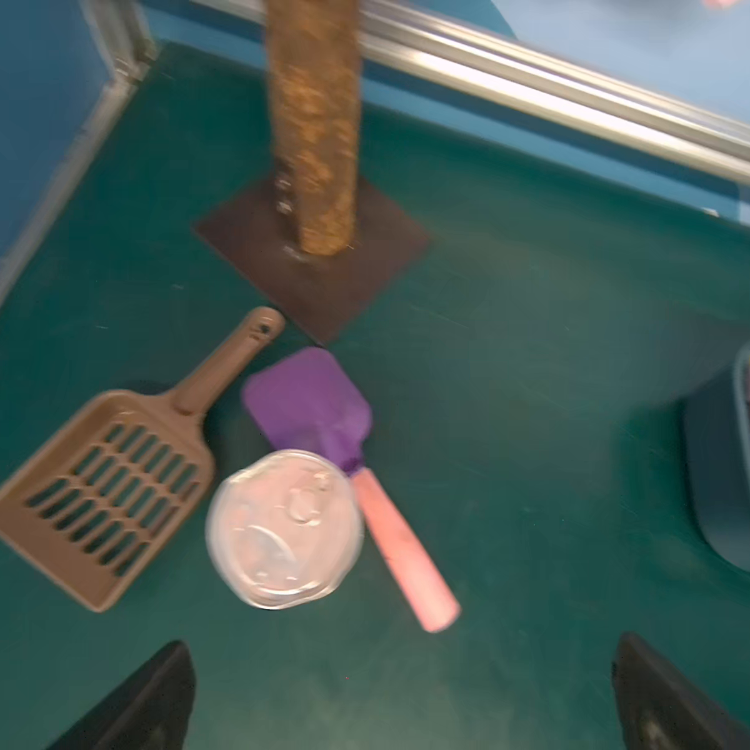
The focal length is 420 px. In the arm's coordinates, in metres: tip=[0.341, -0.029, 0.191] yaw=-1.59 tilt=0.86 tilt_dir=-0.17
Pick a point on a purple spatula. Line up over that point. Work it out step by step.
Purple spatula: pixel (309, 402)
Where the gripper would land: (352, 599)
Error right in the image ≈ -0.035 m
Error up in the image ≈ 0.115 m
Image right, in the arm's axes = (cos(yaw), sin(yaw)) = (cos(-1.59), sin(-1.59)) = (-0.019, -1.000)
Image up, in the arm's axes = (-sin(yaw), cos(yaw)) = (1.000, -0.019)
Move = error right × image right + error up × image up = -0.035 × (-0.019, -1.000) + 0.115 × (1.000, -0.019) = (0.116, 0.033) m
New position = tip + move = (0.341, -0.029) + (0.116, 0.033) = (0.457, 0.004) m
Length of the move = √(0.116² + 0.033²) = 0.121 m
Lined up before moving (within 0.02 m)? 0.121 ≥ 0.02, so no
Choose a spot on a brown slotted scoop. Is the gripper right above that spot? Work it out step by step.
Brown slotted scoop: pixel (101, 494)
Where the gripper would land: (352, 599)
Error right in the image ≈ -0.158 m
Error up in the image ≈ 0.058 m
Image right, in the arm's axes = (cos(yaw), sin(yaw)) = (cos(-1.59), sin(-1.59)) = (-0.019, -1.000)
Image up, in the arm's axes = (-sin(yaw), cos(yaw)) = (1.000, -0.019)
Move = error right × image right + error up × image up = -0.158 × (-0.019, -1.000) + 0.058 × (1.000, -0.019) = (0.061, 0.157) m
New position = tip + move = (0.341, -0.029) + (0.061, 0.157) = (0.402, 0.128) m
Length of the move = √(0.061² + 0.157²) = 0.168 m
Lined up (within 0.02 m)? 0.168 ≥ 0.02, so no
